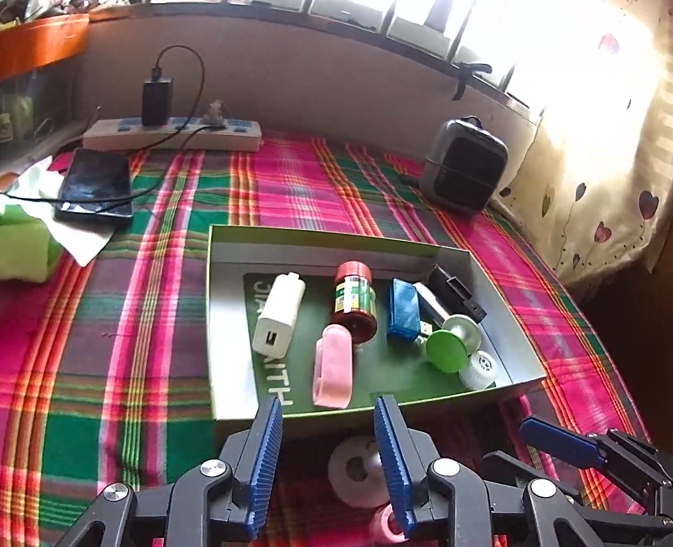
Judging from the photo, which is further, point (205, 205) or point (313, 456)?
point (205, 205)

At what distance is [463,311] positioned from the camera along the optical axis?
0.872ft

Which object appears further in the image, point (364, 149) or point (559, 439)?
point (364, 149)

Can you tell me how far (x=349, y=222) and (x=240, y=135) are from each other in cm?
20.3

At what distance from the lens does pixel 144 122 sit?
1.191 feet

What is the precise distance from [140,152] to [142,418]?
0.356 meters

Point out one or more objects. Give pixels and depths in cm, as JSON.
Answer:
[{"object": "green spool", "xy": [450, 349], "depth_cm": 21.7}, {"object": "pink clip", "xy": [335, 365], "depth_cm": 17.6}, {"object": "red-capped bottle", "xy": [353, 300], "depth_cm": 21.5}, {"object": "white charger", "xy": [279, 312], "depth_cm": 17.9}, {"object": "black block", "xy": [458, 292], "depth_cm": 27.1}, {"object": "white cap", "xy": [478, 369], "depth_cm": 21.5}]

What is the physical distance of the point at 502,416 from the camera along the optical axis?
21.4 centimetres

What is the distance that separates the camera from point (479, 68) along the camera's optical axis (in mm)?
508

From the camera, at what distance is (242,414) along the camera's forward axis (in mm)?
159

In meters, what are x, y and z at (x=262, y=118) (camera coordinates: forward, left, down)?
(0.532, 0.126, -0.278)

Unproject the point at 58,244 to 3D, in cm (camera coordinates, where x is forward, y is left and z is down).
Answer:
(16.2, 18.3, -2.7)

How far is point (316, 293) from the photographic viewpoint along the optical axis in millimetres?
249

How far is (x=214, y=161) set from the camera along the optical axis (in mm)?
377

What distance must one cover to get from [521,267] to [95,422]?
0.504m

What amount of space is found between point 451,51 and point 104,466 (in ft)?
2.418

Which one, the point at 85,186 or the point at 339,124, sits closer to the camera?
the point at 85,186

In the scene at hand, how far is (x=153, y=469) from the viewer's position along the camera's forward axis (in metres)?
0.123
